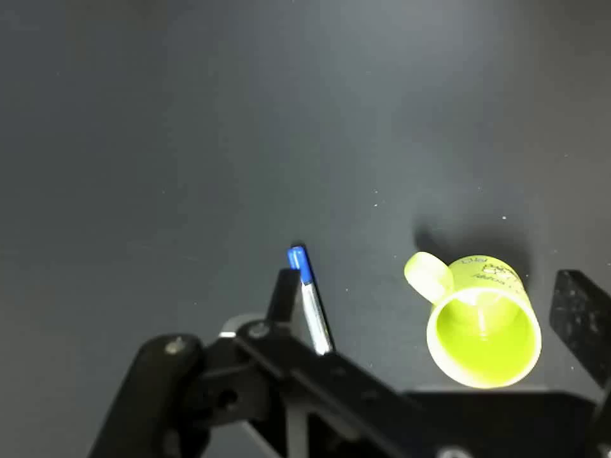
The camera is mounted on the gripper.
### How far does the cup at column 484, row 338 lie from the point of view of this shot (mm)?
428 millimetres

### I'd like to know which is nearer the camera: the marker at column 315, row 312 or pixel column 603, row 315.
pixel column 603, row 315

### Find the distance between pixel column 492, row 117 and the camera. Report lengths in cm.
40.6 centimetres

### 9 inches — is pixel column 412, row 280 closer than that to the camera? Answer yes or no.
no

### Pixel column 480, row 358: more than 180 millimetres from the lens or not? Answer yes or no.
yes

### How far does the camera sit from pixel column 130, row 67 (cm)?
50.6 centimetres

